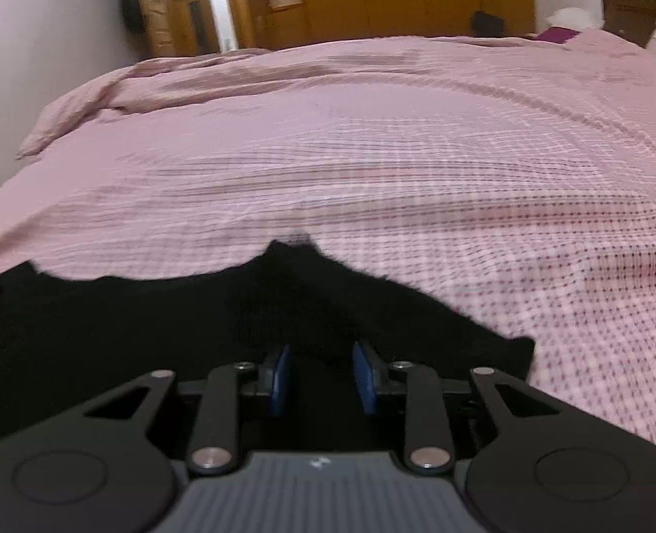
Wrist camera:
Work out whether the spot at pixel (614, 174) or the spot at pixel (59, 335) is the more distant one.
The spot at pixel (614, 174).
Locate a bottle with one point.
Not in the image.
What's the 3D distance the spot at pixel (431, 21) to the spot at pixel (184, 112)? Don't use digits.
Two thousand two hundred twelve millimetres.
